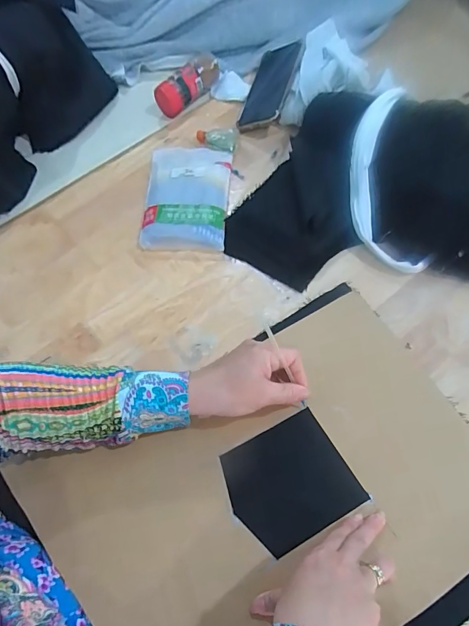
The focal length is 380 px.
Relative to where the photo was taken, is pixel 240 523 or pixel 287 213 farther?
pixel 287 213

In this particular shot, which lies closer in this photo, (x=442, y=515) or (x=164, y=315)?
(x=442, y=515)

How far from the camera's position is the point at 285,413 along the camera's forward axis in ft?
1.315

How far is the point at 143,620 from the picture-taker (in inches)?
11.63

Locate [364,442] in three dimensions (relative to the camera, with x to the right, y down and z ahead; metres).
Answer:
(0.139, 0.141, 0.378)

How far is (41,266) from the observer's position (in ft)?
1.859

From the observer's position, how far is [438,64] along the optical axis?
0.715 meters

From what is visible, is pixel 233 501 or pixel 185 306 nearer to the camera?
pixel 233 501

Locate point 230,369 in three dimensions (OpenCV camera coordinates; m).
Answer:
(-0.002, 0.057, 0.350)

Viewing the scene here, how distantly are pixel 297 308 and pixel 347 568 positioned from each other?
30.1cm

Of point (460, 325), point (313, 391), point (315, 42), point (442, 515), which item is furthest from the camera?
point (315, 42)

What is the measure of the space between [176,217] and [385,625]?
0.527 metres

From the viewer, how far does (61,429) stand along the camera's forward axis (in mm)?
342

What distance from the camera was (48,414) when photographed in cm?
33.7

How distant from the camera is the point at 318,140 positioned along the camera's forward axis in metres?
0.570

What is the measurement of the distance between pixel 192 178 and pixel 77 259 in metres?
0.192

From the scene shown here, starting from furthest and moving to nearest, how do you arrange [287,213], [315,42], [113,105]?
[113,105], [315,42], [287,213]

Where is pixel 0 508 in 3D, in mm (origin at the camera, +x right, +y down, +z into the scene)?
(-248, 210, 385)

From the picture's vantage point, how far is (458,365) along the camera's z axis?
0.426 m

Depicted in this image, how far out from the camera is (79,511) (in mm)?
352

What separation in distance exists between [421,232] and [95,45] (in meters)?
0.609

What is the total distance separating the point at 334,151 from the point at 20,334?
0.460 m

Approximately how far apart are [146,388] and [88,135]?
502 mm
